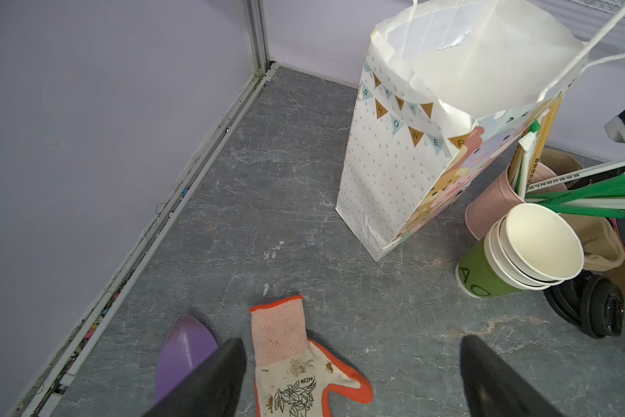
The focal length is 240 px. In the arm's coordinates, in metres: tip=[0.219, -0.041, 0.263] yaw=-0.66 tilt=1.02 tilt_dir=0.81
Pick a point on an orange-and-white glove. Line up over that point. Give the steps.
Orange-and-white glove: pixel (301, 371)
Where the gripper would land: (315, 364)
Offset right in the image: about -0.016 m
Offset up in the image: about -0.006 m
Image right, in the arm's axes = (cos(yaw), sin(yaw)) = (cos(-0.66), sin(-0.66)) = (0.790, -0.613)
Image up, in the arm's axes = (-sin(yaw), cos(yaw)) = (0.613, 0.790)
Move = offset right * image right + offset up * image up = -0.016 * (0.790, -0.613) + (-0.006) * (0.613, 0.790) = (-0.016, 0.005) m
New position = tip + move = (0.219, -0.041) + (-0.016, 0.005) = (0.203, -0.036) m
Length of the move = sqrt((-0.016)^2 + 0.005^2) = 0.017 m
Lined up before the move (within 0.02 m)? 0.017 < 0.02, so yes
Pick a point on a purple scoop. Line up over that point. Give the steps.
Purple scoop: pixel (190, 344)
Where the gripper would land: (315, 364)
Offset right in the image: about -0.152 m
Offset up in the image: about 0.020 m
Image right, in the arm's axes = (cos(yaw), sin(yaw)) = (cos(-0.66), sin(-0.66)) = (0.790, -0.613)
Image up, in the arm's axes = (-sin(yaw), cos(yaw)) = (0.613, 0.790)
Move = offset right * image right + offset up * image up = -0.152 * (0.790, -0.613) + 0.020 * (0.613, 0.790) = (-0.108, 0.109) m
New position = tip + move = (0.219, -0.041) + (-0.108, 0.109) = (0.111, 0.068) m
Length of the move = sqrt((-0.108)^2 + 0.109^2) = 0.153 m
Lined up before the move (within 0.02 m)? 0.153 >= 0.02, so no
